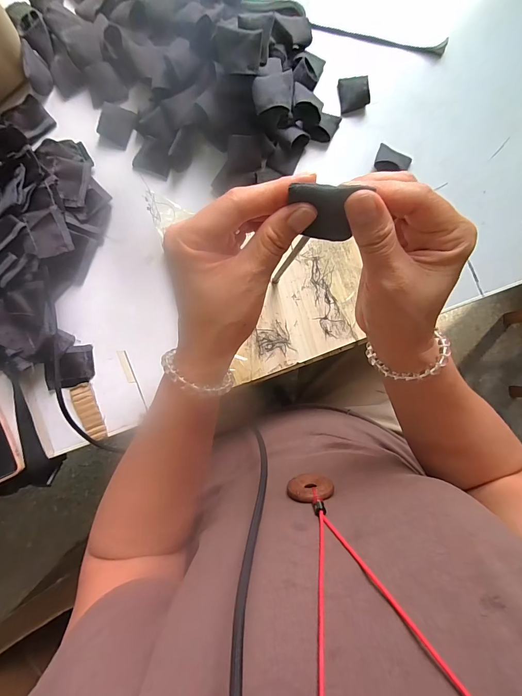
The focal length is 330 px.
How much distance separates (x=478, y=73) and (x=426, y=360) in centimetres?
47.4

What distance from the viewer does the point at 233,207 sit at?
181 mm

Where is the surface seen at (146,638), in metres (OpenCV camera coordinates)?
(-0.069, 0.176, 0.197)

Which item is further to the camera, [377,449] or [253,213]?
[377,449]

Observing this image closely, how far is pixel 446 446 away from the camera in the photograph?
294 mm

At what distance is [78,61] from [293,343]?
0.419 metres

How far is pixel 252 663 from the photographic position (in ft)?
0.524

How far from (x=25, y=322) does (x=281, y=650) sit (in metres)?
0.373

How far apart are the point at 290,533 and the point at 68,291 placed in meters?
0.348

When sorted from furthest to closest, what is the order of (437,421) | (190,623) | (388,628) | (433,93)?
1. (433,93)
2. (437,421)
3. (190,623)
4. (388,628)

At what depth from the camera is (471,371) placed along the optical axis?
1150 millimetres

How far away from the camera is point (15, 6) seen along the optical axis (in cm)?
37.3

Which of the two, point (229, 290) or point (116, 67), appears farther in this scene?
point (116, 67)

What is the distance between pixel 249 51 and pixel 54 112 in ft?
0.835

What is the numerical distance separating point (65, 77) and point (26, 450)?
1.486 feet

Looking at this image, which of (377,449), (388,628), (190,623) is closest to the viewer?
(388,628)

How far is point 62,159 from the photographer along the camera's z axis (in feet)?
1.234

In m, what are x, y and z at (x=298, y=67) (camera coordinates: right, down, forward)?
(0.046, -0.337, 0.391)

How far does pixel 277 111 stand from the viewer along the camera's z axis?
0.359 m

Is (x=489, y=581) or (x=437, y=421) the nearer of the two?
(x=489, y=581)

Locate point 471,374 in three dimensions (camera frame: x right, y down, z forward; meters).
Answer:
(0.743, 0.094, 1.151)

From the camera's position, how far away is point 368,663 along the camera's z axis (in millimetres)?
163

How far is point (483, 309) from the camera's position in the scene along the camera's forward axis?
121.1 cm
